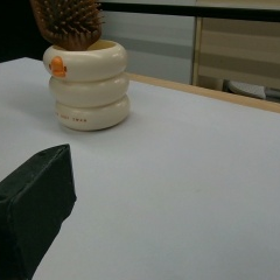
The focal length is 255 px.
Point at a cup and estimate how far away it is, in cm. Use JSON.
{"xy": [89, 88], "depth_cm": 29.9}
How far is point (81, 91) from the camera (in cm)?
29.8
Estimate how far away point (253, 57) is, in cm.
135.4
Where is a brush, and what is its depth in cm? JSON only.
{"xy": [68, 23], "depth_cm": 30.6}
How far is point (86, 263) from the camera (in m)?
0.173
